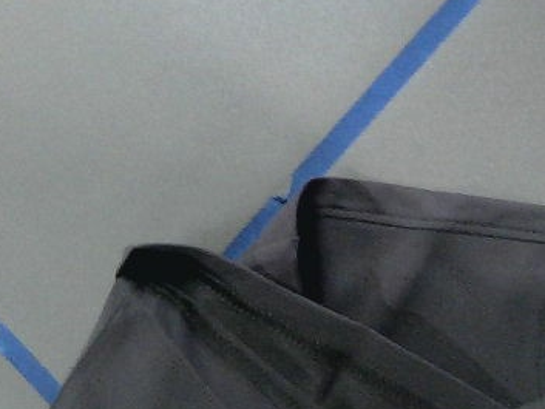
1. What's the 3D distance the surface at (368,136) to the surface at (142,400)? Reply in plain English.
It's about 13.5 cm.
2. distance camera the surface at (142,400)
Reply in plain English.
Looks like 28.0 cm.
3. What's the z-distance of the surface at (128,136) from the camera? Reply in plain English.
I'd say 29.5 cm.
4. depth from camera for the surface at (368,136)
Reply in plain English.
It's about 27.0 cm away.
